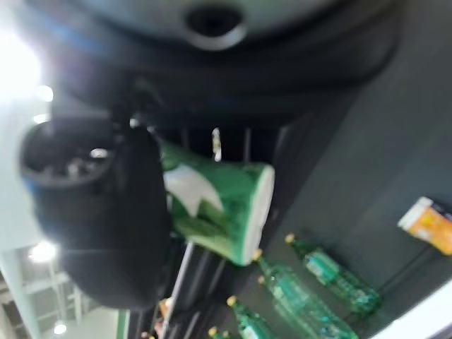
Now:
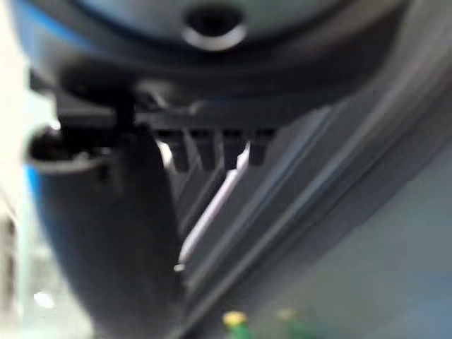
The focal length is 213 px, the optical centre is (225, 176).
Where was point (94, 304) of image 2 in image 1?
on the gripper
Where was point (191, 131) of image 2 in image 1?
on the gripper
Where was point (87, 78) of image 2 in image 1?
on the gripper
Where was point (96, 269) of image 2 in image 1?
on the gripper
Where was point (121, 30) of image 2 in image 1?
on the gripper
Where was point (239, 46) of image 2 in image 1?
on the gripper
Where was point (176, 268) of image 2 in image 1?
on the gripper
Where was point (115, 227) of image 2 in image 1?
on the gripper
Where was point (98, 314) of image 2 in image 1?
on the gripper
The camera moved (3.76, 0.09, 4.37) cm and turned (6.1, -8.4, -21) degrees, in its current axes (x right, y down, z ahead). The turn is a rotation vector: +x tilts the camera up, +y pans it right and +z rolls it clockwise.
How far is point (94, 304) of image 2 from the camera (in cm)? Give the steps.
Match in image 1: it moves with the camera, so can't triangulate
Depth ≈ 7.2 cm
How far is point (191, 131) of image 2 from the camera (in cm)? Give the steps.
Match in image 1: it moves with the camera, so can't triangulate
Depth ≈ 9.6 cm
